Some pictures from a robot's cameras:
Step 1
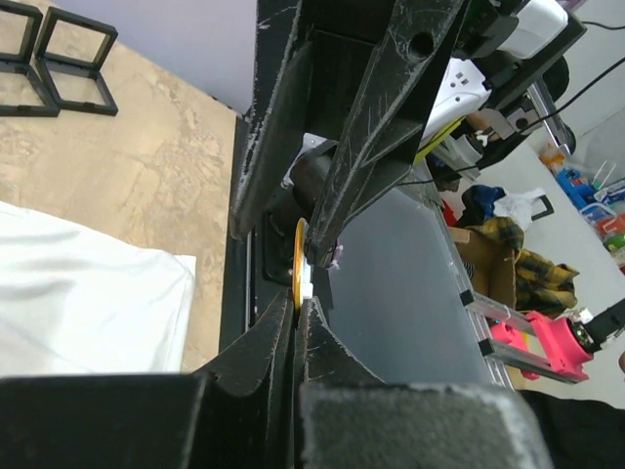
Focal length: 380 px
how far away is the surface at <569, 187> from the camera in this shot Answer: About 97.4 in.
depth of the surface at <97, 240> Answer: About 14.3 in.
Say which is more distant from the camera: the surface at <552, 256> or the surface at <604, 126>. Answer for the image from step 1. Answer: The surface at <604, 126>.
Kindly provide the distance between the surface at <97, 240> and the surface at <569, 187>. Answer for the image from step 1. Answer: About 111.4 in.
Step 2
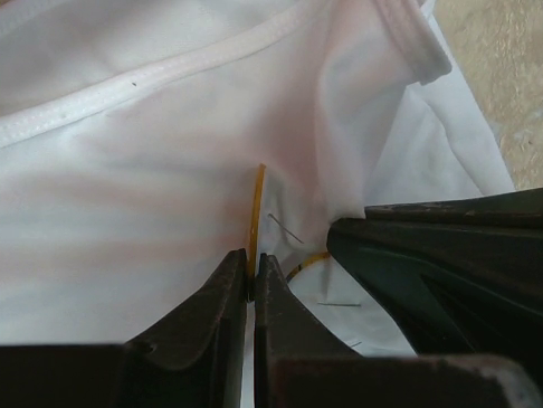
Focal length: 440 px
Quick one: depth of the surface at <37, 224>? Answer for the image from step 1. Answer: About 13.1 in.
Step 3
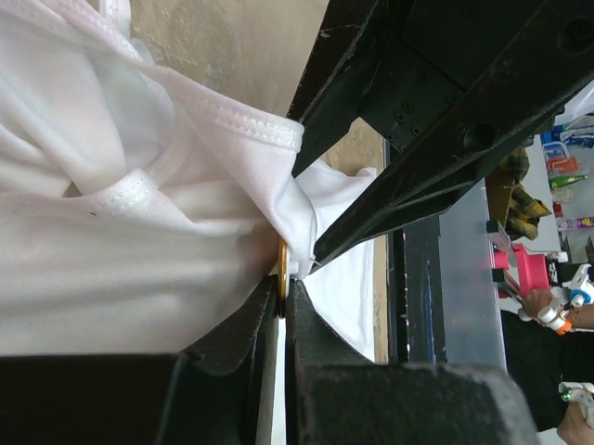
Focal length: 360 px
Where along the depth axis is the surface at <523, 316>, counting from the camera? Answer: About 41.1 in.
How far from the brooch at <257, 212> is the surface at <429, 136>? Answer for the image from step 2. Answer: About 2.9 in.
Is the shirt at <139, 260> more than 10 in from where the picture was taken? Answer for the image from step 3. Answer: No.
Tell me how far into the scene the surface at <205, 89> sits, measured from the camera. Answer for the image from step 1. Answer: About 26.8 in.
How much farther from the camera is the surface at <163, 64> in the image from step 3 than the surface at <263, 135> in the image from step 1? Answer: 1.3 in.
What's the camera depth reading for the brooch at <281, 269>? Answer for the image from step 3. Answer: About 4.7 in.
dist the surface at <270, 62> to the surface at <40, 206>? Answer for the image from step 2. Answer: About 3.6 in.
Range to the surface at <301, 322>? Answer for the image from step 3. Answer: About 3.7 in.
